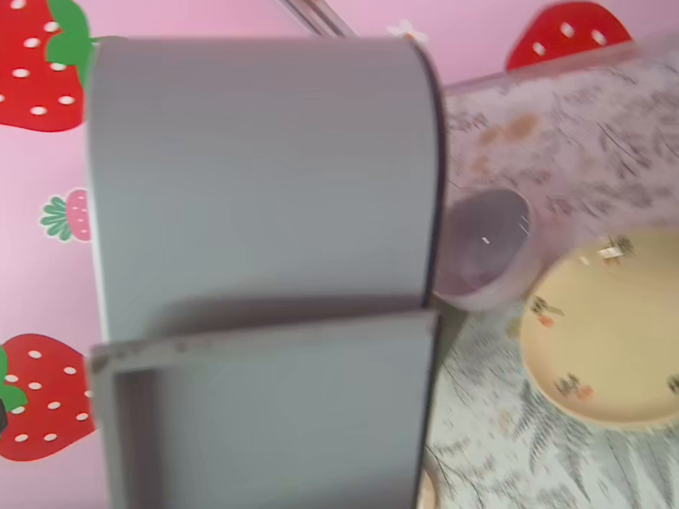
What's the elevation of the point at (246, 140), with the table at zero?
The point at (246, 140) is 38.0 cm above the table.
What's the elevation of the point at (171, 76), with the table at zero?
Relative to the table, the height of the point at (171, 76) is 38.9 cm.
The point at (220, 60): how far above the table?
Relative to the table, the height of the point at (220, 60) is 38.5 cm.
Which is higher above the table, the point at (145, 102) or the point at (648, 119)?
The one that's higher is the point at (145, 102).
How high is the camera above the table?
The camera is 39.5 cm above the table.
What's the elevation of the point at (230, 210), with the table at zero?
The point at (230, 210) is 37.8 cm above the table.
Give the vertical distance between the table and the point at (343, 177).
Measured up from the table, the point at (343, 177) is at 36.9 cm.
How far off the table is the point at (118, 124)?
The point at (118, 124) is 39.1 cm above the table.
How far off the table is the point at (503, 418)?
Measured up from the table, the point at (503, 418) is at 0.0 cm.
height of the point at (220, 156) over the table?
Relative to the table, the height of the point at (220, 156) is 38.1 cm.
